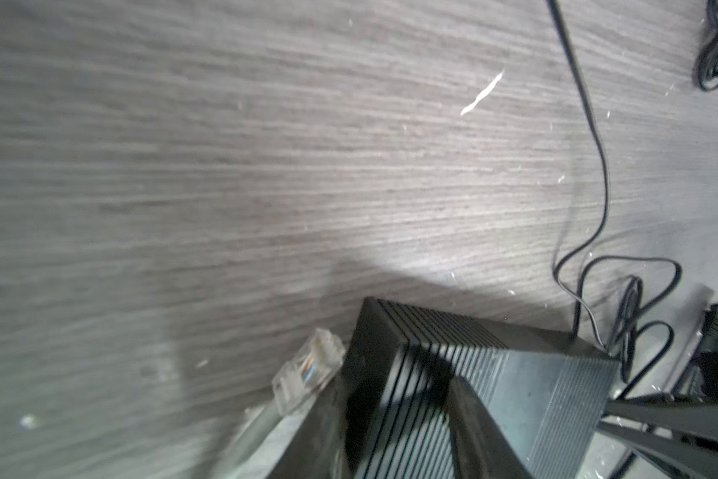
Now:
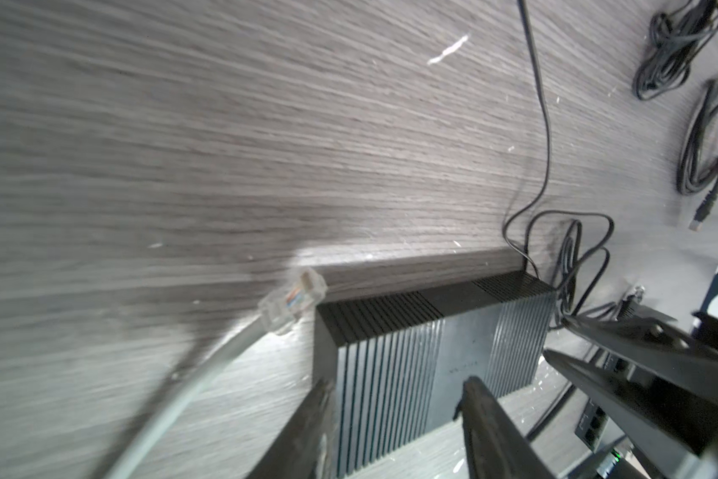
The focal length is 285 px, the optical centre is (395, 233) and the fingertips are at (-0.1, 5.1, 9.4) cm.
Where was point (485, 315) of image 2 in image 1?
[547, 365]
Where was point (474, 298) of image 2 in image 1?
[534, 343]
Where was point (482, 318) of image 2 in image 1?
[543, 368]
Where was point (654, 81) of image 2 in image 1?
out of view
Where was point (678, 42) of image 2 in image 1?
out of view
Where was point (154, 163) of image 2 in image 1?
[193, 283]
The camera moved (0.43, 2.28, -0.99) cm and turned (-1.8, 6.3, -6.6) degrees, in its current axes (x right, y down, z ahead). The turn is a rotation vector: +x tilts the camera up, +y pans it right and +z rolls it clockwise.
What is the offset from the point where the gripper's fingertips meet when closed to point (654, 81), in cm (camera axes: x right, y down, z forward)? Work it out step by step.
Match in image 1: out of view, so can't triangulate
Depth by eye ≈ 19.4 cm
Right of the camera ≈ 17.7 cm
Down from the camera ≈ -9.7 cm
From the fingertips = (right, down, depth) - fingertips = (17.7, -9.7, 19.4) - (-0.1, 5.1, 9.4) = (17.8, -14.8, 10.0) cm
Between the fingers? no
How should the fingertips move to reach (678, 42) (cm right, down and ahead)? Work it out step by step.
Match in image 1: out of view, so can't triangulate
Depth by eye ≈ 18.7 cm
Right of the camera ≈ 18.6 cm
Down from the camera ≈ -11.7 cm
From the fingertips = (right, down, depth) - fingertips = (18.6, -11.7, 18.7) - (-0.1, 5.1, 9.4) = (18.7, -16.8, 9.3) cm
Between the fingers? no
